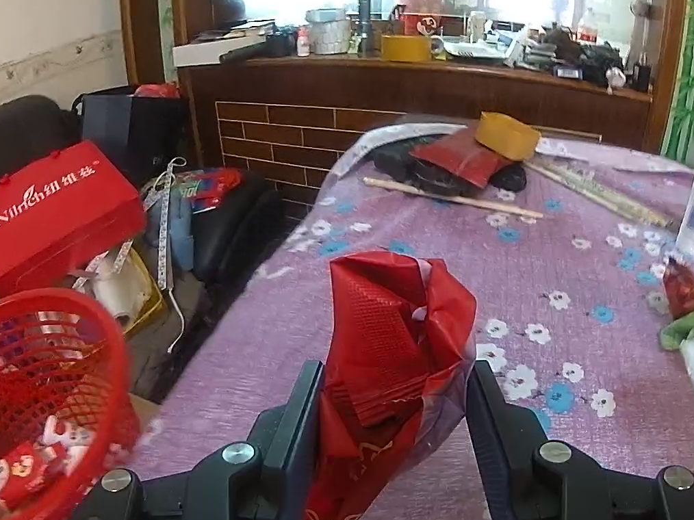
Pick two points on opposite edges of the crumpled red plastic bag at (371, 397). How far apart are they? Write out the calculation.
Physical size: about 3.8 cm
Edge pixels: (320, 392), (463, 408)
Size in the image = sqrt((463 - 320)^2 + (408 - 392)^2) = 144 px
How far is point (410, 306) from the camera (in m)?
0.102
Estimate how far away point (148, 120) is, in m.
0.896
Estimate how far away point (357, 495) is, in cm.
9.3
